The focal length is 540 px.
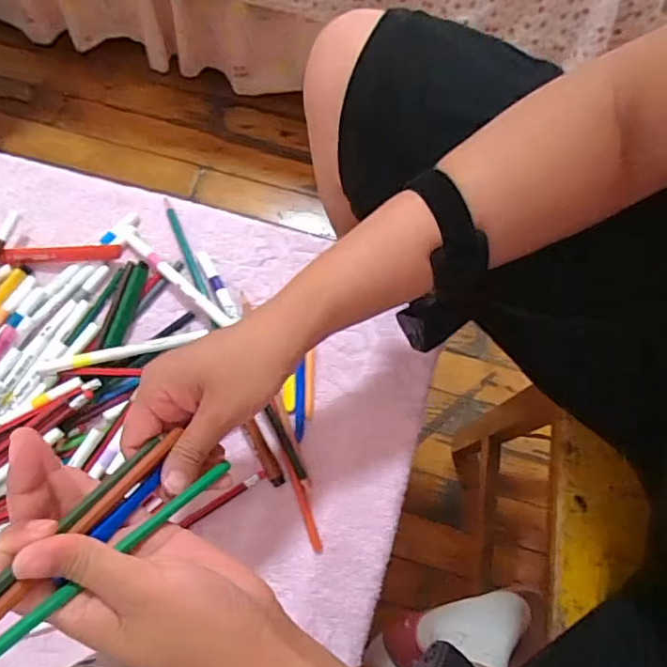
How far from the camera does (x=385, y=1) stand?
2.739ft

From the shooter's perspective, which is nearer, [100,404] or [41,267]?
[100,404]

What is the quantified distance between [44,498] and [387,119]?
0.395m

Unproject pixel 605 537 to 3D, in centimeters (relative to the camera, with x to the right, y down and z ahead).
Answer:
(22.8, 17.5, 45.0)

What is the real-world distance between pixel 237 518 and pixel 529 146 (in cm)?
31.8

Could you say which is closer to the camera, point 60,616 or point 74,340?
point 60,616

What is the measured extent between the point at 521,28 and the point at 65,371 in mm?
733

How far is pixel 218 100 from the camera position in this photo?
3.741ft

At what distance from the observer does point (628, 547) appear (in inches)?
17.43

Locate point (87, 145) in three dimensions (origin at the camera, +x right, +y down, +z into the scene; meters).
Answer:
(-0.485, -0.356, 1.102)

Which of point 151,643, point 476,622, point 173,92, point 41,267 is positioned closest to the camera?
point 151,643

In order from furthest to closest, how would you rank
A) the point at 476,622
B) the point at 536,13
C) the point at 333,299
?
the point at 536,13 > the point at 476,622 > the point at 333,299

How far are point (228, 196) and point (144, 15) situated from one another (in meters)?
0.306

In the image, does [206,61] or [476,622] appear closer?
[476,622]

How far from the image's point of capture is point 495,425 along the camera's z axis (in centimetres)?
70.1

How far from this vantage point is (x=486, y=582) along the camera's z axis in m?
0.847

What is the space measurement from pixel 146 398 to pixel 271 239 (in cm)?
23.8

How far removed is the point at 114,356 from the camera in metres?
0.428

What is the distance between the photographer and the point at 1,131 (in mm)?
1127

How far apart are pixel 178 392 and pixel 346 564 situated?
204 mm

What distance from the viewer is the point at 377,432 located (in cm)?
44.3

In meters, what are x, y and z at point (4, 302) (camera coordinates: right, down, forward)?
(-0.279, -0.023, 0.450)

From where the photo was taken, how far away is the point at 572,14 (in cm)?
78.3
